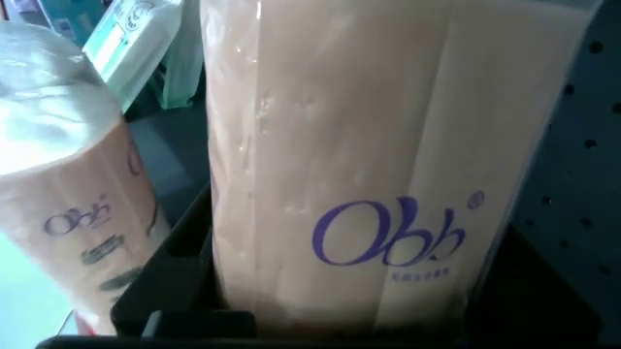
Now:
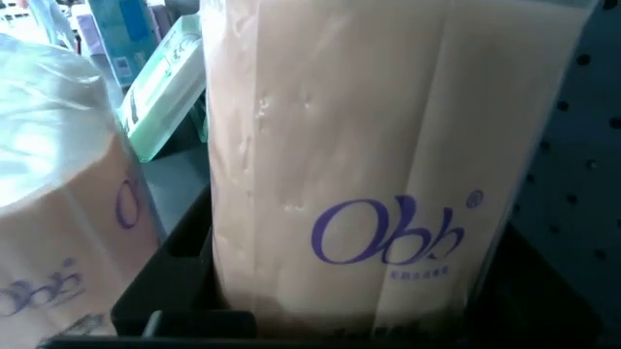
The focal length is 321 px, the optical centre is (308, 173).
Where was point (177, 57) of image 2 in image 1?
[132, 25]
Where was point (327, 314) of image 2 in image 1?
moved
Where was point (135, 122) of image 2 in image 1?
hidden
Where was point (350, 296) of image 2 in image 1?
moved
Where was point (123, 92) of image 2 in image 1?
hidden
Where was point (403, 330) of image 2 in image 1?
on the gripper
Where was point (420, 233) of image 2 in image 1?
on the gripper
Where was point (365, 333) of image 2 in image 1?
on the gripper
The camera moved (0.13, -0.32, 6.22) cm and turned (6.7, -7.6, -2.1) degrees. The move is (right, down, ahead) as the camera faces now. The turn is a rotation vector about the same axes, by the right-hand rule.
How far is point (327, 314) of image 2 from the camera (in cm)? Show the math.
Same point in image 1: it moved, so can't triangulate
Depth: about 7.0 cm
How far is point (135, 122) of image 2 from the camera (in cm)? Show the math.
Same point in image 1: hidden, so can't triangulate
Depth: about 43.7 cm
